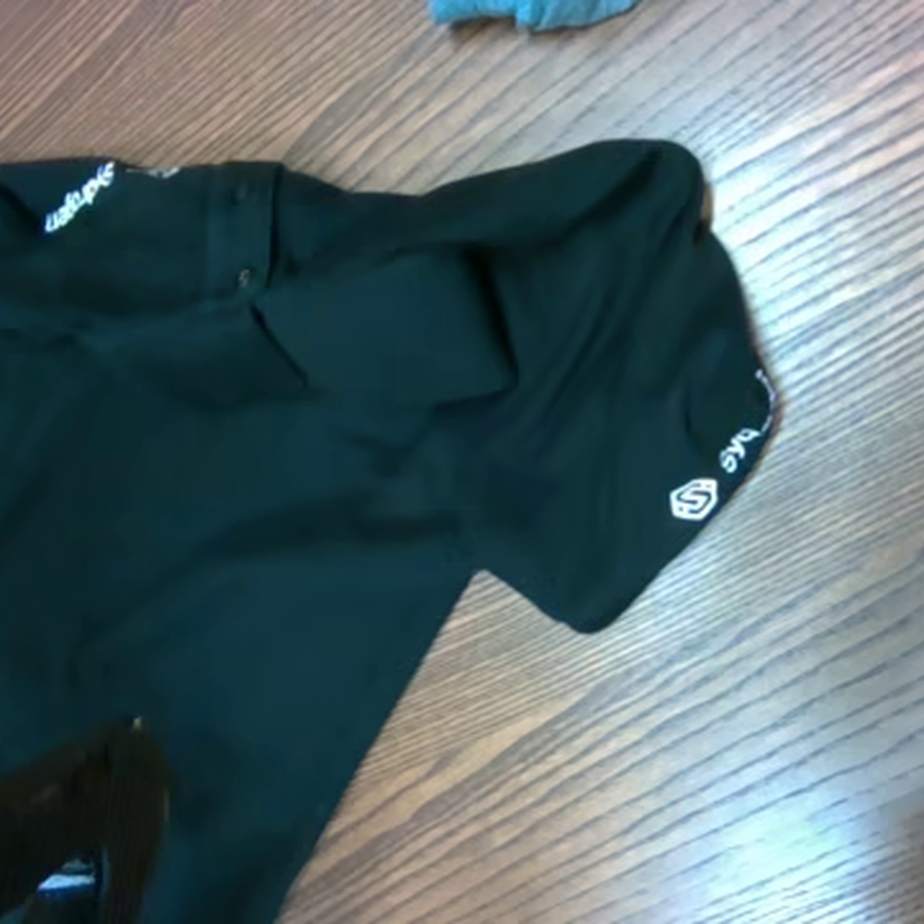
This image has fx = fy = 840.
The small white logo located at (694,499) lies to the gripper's right.
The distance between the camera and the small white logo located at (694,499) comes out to 31.7 cm.
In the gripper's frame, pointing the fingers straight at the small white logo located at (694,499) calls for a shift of 5.2 cm to the right and 7.4 cm down.
